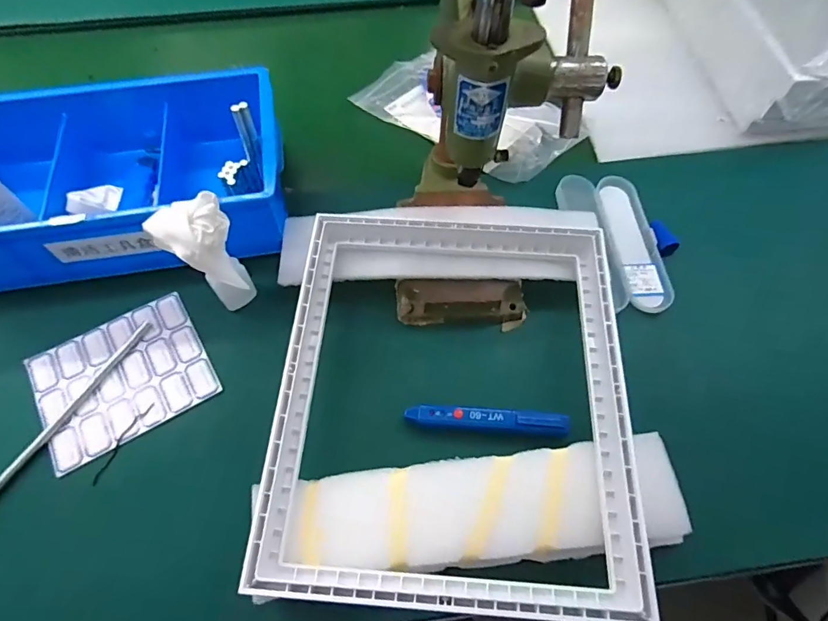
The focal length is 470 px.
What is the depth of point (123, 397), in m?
0.444
